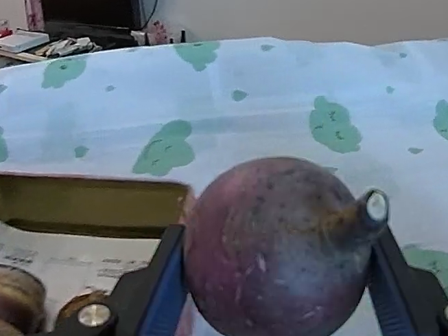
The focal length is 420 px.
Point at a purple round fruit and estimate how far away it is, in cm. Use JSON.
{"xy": [280, 241], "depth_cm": 8.7}
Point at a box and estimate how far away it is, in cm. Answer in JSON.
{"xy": [43, 204], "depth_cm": 23.3}
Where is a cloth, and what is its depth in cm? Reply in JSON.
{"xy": [432, 124], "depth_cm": 38.0}
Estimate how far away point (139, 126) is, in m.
0.349
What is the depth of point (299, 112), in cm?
37.3
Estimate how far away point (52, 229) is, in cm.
24.2
